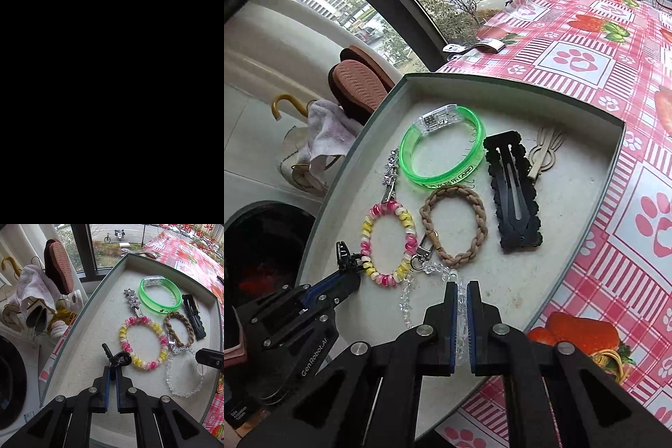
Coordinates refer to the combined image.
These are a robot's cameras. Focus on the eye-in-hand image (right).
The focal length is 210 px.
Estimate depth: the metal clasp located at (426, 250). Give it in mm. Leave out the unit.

160

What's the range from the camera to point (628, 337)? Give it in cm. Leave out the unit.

8.7

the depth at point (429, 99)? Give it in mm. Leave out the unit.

202

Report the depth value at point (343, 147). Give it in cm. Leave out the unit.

40.8

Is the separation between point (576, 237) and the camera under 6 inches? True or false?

true

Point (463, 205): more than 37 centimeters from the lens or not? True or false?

false

